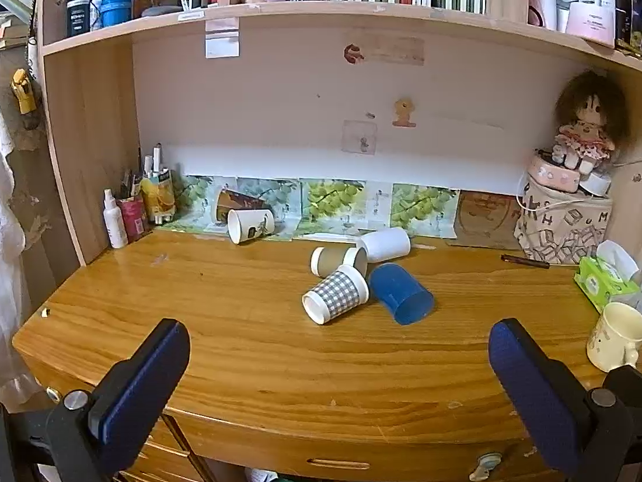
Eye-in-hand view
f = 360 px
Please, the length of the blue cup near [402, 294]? approximately 11.4 cm
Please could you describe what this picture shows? The picture shows a wooden desk with several cups lying on their sides, a mug, a tissue pack and a doll to the right, pens and bottles to the left, a shelf above, and two gripper fingers in the foreground.
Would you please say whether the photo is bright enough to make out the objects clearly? Yes, the scene is well lit and the main objects are easy to make out.
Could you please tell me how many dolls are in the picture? There is one doll in the picture.
